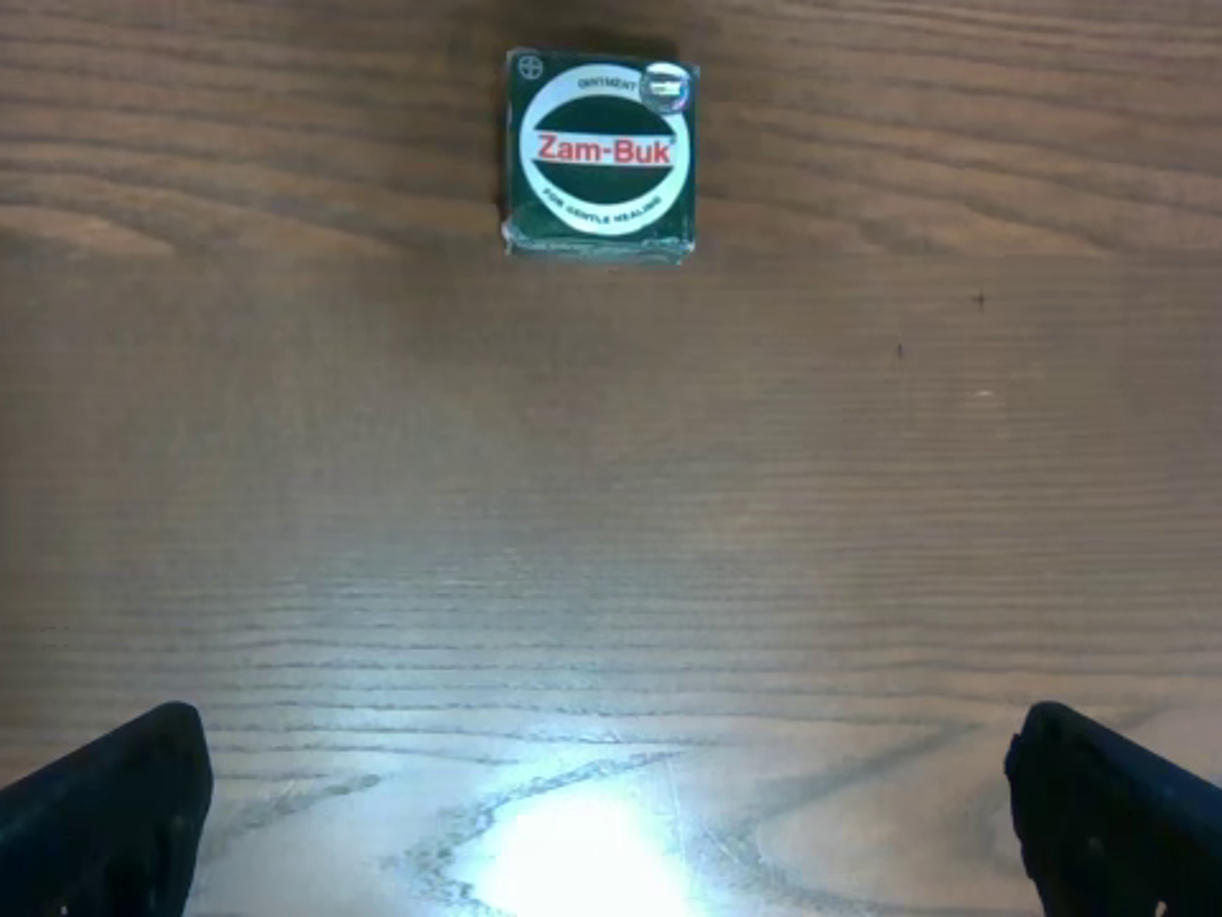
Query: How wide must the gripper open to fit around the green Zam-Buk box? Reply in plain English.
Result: My estimate is 6.1 cm.
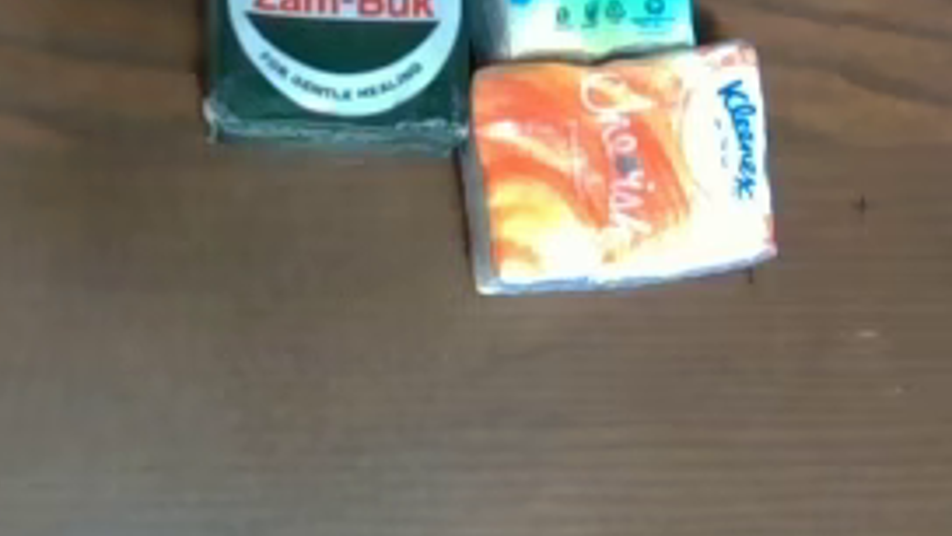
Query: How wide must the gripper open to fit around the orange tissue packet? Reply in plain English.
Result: My estimate is 7.3 cm.
